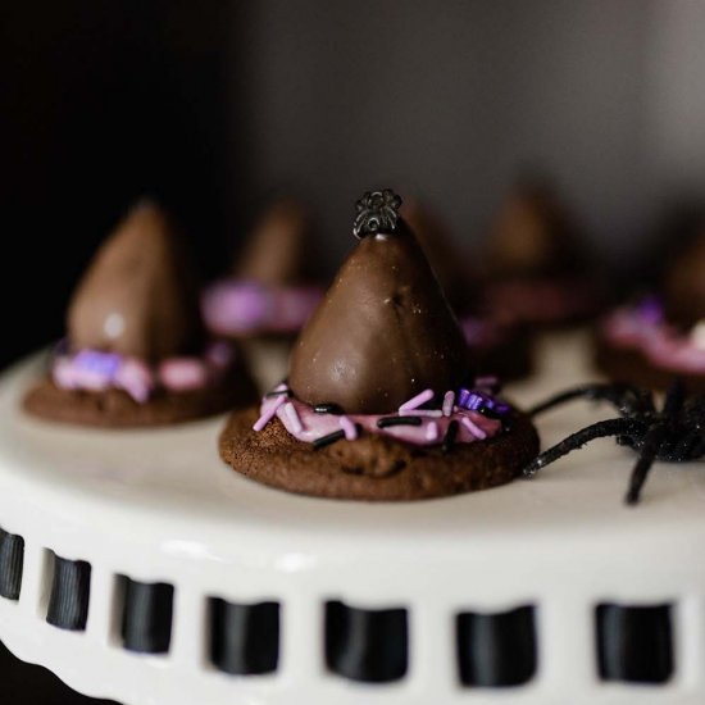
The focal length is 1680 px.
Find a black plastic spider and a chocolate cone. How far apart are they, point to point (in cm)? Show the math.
Black plastic spider: at (376, 213), depth ~ 22.8 cm
Chocolate cone: at (378, 331), depth ~ 22.6 cm
Offset across the image ~ 1.6 cm
Depth offset = 22.8 - 22.6 = 0.2 cm
Total distance = sqrt(offset across the image**2 + depth offset**2) = sqrt(1.6**2 + 0.2**2) = 1.6 cm
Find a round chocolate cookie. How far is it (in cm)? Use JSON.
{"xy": [374, 462], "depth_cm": 21.9}
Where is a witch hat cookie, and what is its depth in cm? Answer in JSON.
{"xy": [382, 389], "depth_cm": 22.5}
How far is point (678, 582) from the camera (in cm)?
20.3
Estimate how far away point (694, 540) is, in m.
0.205
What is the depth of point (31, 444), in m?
0.245
